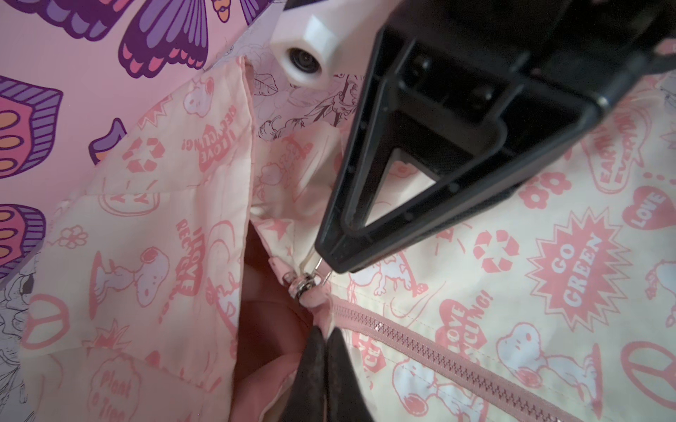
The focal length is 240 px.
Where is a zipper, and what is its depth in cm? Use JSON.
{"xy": [510, 397], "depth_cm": 13.9}
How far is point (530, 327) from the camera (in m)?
0.151
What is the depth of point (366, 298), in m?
0.161
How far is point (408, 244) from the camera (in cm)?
8.8
